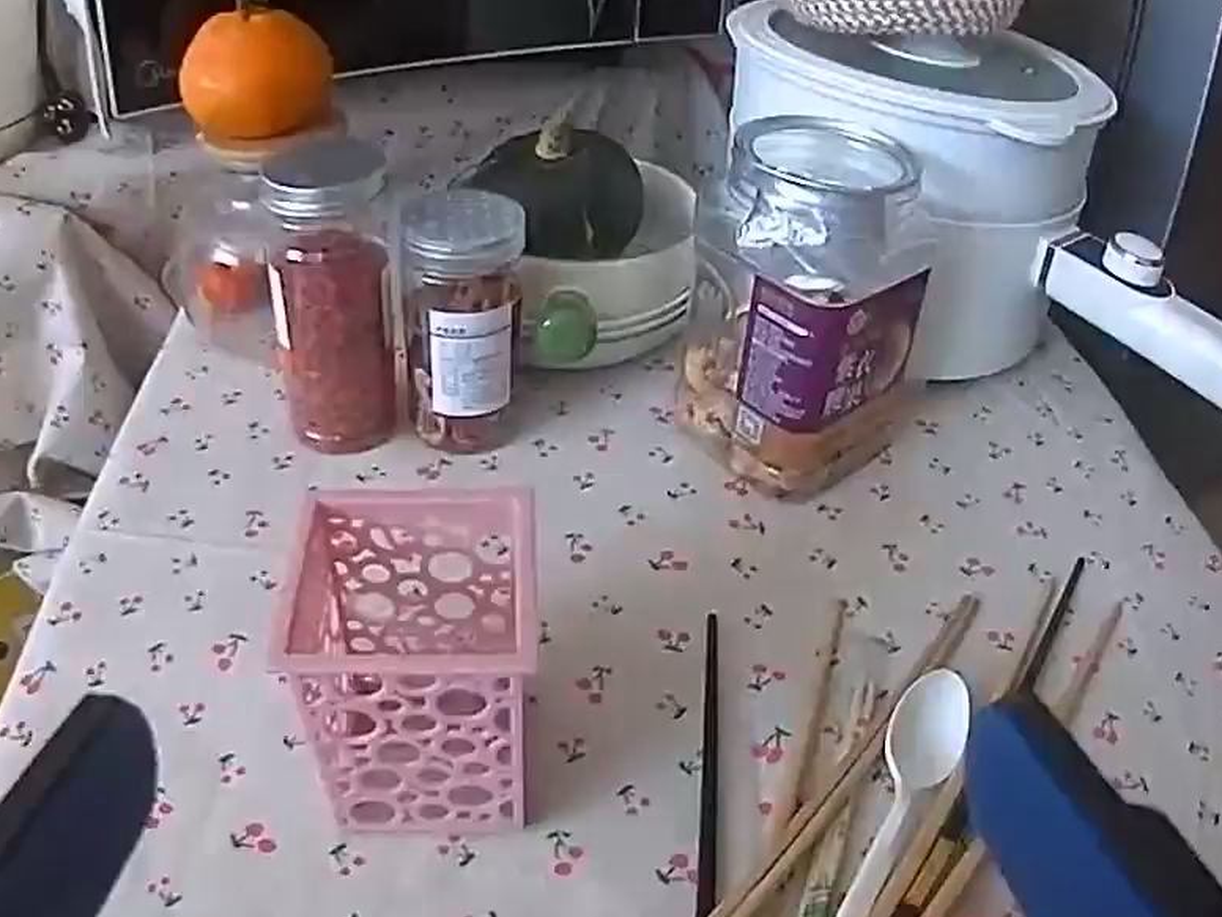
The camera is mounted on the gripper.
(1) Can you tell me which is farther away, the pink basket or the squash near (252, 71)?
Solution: the squash
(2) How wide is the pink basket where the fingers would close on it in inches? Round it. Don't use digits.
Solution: three inches
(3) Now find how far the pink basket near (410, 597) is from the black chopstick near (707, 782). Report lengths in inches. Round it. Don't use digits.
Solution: five inches
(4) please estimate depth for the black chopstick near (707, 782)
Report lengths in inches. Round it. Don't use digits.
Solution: thirteen inches
